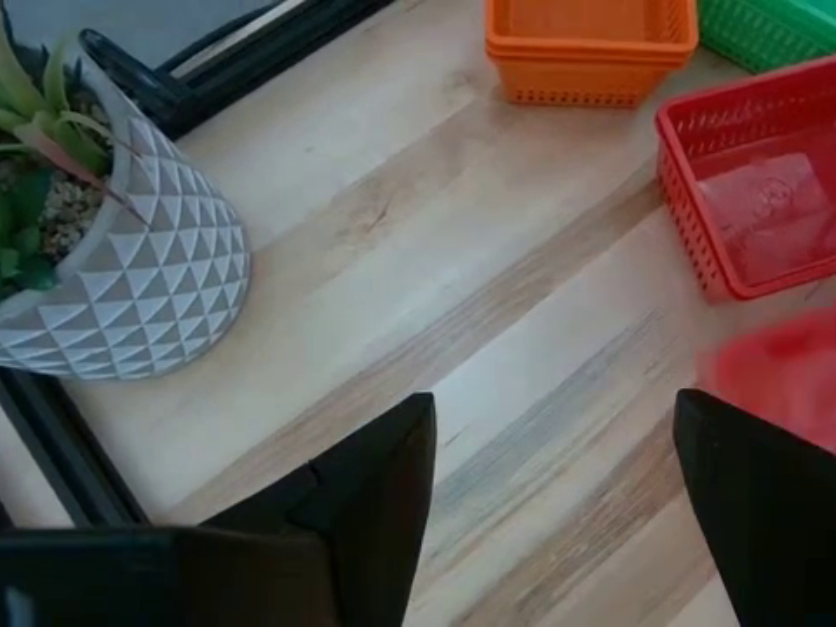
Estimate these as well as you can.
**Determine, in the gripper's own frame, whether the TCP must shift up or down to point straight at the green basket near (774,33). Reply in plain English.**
Move the gripper up.

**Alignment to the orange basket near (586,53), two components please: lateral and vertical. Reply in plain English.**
Jog 33mm right and 87mm up.

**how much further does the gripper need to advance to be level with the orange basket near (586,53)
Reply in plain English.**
233mm more.

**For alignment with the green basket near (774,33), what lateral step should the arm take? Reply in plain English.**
Best guess: 149mm right.

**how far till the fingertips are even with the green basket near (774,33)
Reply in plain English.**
Approximately 272mm.

